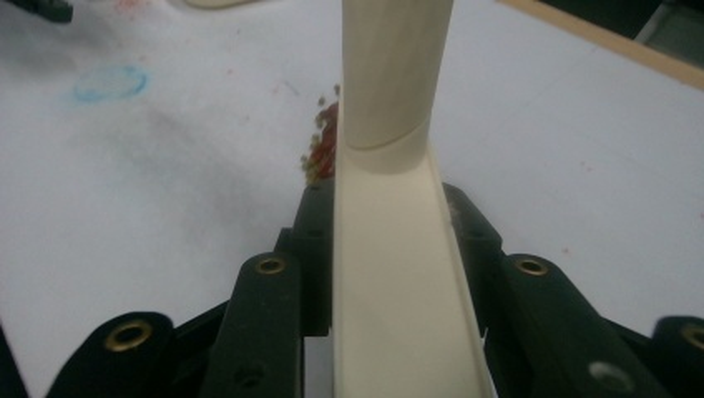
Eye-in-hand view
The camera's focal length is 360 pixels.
- depth to the brush at [322, 150] (millimetres): 238
- which farther the spot at pixel [480, 50] vs the spot at pixel [58, 125]: spot at pixel [480, 50]
- estimated depth of the spot at pixel [72, 140] (millimetres): 228
- the brush at [322, 150] distance from the spot at pixel [57, 359] (millimetres): 169
- the spot at pixel [57, 359] depth from viewpoint (millimetres): 151
- less depth (the spot at pixel [128, 160] vs the spot at pixel [377, 136]): spot at pixel [377, 136]
- sensor-to-spot at pixel [533, 169] distance (millimetres): 244
